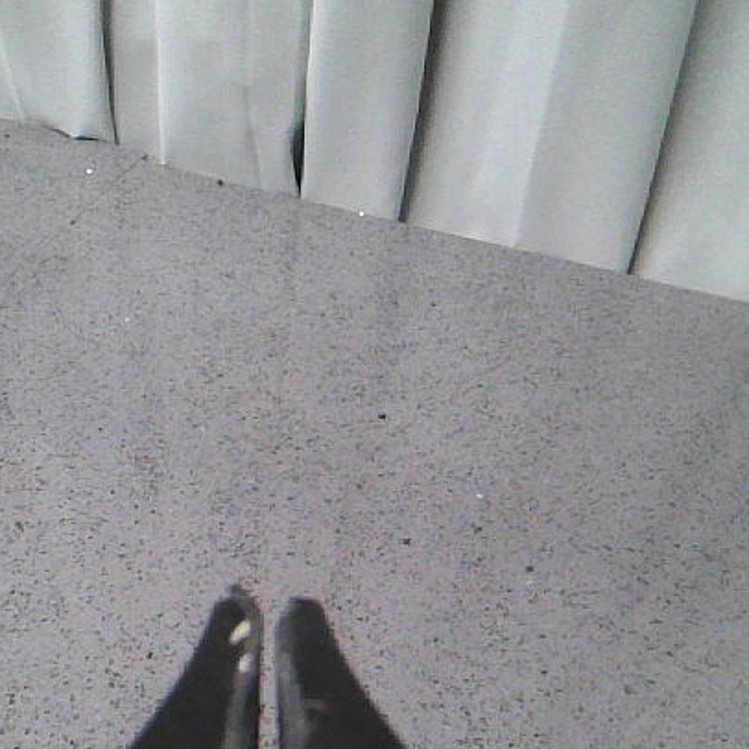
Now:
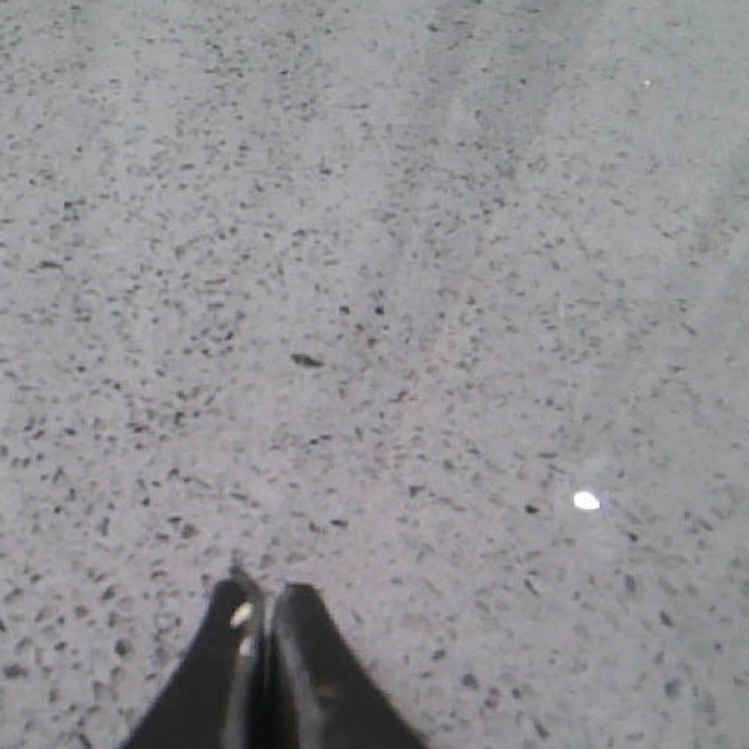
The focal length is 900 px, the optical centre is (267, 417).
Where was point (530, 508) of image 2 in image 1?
out of view
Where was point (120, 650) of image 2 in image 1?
out of view
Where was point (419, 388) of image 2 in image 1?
out of view
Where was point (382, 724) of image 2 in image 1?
on the gripper
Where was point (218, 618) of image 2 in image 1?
on the gripper
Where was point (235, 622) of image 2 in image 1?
on the gripper
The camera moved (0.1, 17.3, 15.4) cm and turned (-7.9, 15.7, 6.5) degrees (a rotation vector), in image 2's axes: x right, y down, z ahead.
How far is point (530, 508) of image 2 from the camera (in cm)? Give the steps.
Same point in image 1: out of view, so can't triangulate
Depth by eye: about 16.6 cm
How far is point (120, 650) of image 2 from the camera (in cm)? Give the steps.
Same point in image 1: out of view, so can't triangulate
Depth by eye: about 13.6 cm
